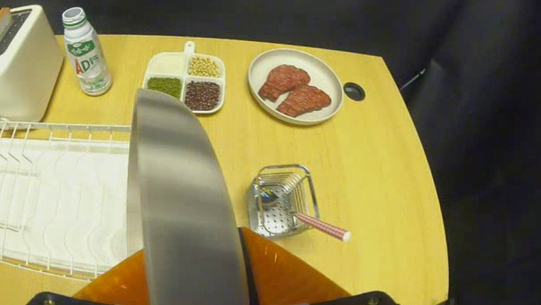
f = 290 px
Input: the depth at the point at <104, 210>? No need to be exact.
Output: 37 cm
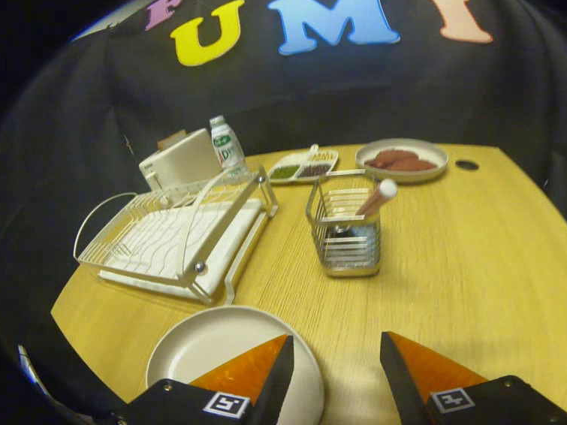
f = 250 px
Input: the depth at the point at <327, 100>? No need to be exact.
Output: 63 cm
